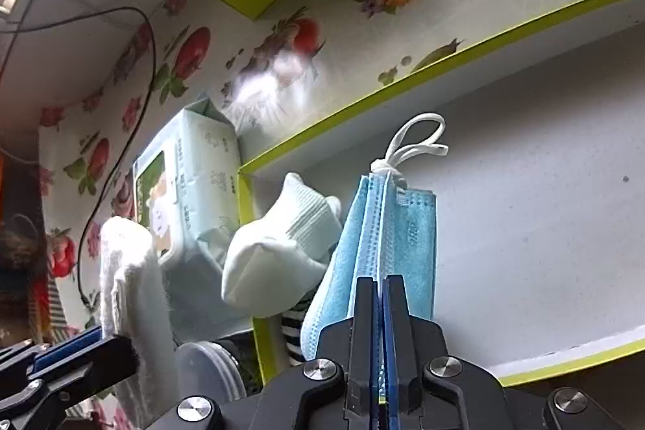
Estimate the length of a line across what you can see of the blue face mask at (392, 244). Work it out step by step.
Physical size ≈ 3.6 cm
Endpoints: (344, 225), (435, 262)
Size in the image = √((435 − 344)² + (262 − 225)²) = 98 px
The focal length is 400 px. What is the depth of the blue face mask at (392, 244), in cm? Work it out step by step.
Depth = focal length × physical size / size in the image = 400 × 3.6 / 98 = 14.7 cm
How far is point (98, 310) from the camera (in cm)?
42.1
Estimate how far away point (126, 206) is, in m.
0.413
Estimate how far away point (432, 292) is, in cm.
13.9
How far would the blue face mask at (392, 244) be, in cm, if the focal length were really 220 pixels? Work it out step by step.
Depth = focal length × physical size / size in the image = 220 × 3.6 / 98 = 8.1 cm
